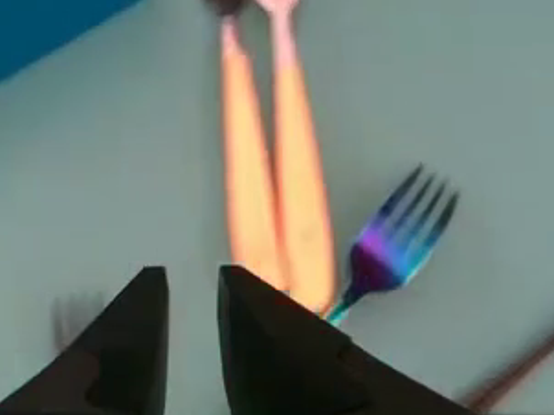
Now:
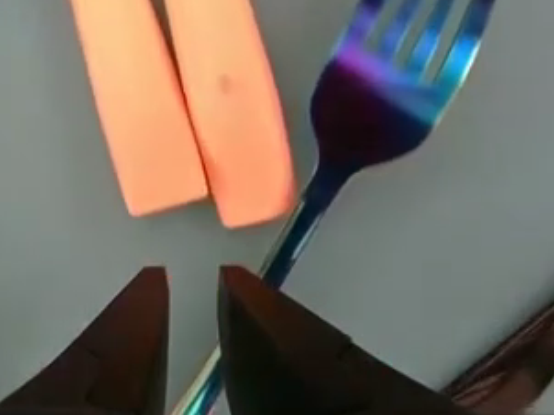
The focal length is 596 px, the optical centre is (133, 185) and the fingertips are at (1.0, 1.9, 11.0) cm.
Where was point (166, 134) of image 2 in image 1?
[267, 256]
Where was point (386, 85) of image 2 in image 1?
[388, 253]
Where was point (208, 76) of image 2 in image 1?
[296, 230]
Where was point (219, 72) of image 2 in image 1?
[302, 229]
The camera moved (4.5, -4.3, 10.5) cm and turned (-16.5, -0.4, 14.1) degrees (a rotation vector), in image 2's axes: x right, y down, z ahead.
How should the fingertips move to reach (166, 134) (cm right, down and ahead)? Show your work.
Match in image 1: (267, 256)
Lens distortion: small
Corrected for the turn = (267, 256) rotated by (16.5, 0.4, -14.1) degrees = (266, 49)
Shift in x = 266 − 166 = 100 px
Pixels from centre = 266 − 133 = 133 px
Depth = (focal length × move right − pixels from centre × move ahead) / shift = (596 × 4.5 − 133 × 10.5) / 100 = (2682 − 1396.5) / 100 = 1285.5 / 100 = 12.9 cm
Right of the camera = (x − centre x) × depth / focal length = (166 − 133) × 12.9 / 596 = 0.7 cm
Down from the camera = (y − centre y) × depth / focal length = (134 − 185) × 12.9 / 596 = -1.1 cm
Offset = (right, down, depth) − fingertips = (0.7, -1.1, 12.9) − (1.0, 1.9, 11.0) = (-0.3, -3.0, 1.9) cm
Between the fingers? no
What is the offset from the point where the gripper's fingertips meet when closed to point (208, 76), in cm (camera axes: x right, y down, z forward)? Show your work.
Match in image 1: (296, 230)
Lens distortion: small
Corrected for the turn = (296, 230) rotated by (16.5, 0.4, -14.1) degrees = (290, 14)
Shift in x = 290 − 208 = 82 px
Pixels from centre = 290 − 133 = 157 px
Depth = (focal length × move right − pixels from centre × move ahead) / shift = (596 × 4.5 − 157 × 10.5) / 82 = (2682 − 1648.5) / 82 = 1033.5 / 82 = 12.6 cm
Right of the camera = (x − centre x) × depth / focal length = (208 − 133) × 12.6 / 596 = 1.6 cm
Down from the camera = (y − centre y) × depth / focal length = (76 − 185) × 12.6 / 596 = -2.3 cm
Offset = (right, down, depth) − fingertips = (1.6, -2.3, 12.6) − (1.0, 1.9, 11.0) = (0.6, -4.2, 1.6) cm
Between the fingers? no
